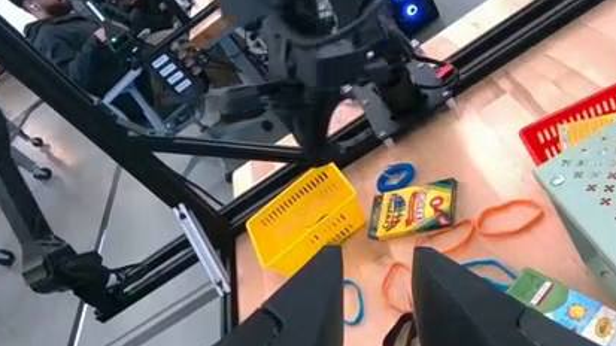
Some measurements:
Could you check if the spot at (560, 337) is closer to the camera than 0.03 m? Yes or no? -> no
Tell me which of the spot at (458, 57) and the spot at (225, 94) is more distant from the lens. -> The spot at (458, 57) is farther.
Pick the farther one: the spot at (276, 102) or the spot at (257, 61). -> It would be the spot at (257, 61).
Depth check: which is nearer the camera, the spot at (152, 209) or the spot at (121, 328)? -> That would be the spot at (121, 328).
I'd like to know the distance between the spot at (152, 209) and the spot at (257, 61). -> About 1.360 m.
